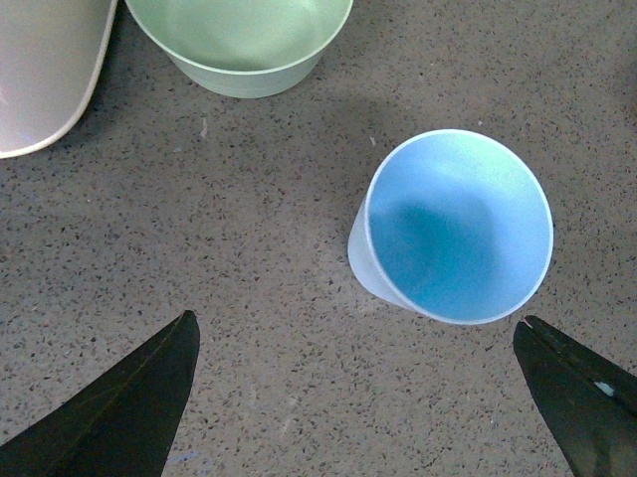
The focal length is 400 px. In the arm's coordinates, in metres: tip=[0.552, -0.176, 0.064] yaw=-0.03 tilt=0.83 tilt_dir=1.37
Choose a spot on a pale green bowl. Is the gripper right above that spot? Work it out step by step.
Pale green bowl: pixel (244, 49)
Spot straight below the gripper: (288, 345)
Error right in the picture ≈ -0.036 m
Error up in the picture ≈ 0.172 m
Picture right, in the arm's axes = (cos(yaw), sin(yaw)) = (cos(-0.03), sin(-0.03)) = (1.000, -0.030)
Picture up, in the arm's axes = (-sin(yaw), cos(yaw)) = (0.030, 1.000)
Move = error right · picture right + error up · picture up = -0.036 · (1.000, -0.030) + 0.172 · (0.030, 1.000) = (-0.031, 0.173) m
Target = tip + move = (0.552, -0.176) + (-0.031, 0.173) = (0.521, -0.003) m
Distance to move = √((-0.031)² + 0.173²) = 0.176 m
Lined up (within 0.02 m)? 0.176 ≥ 0.02, so no
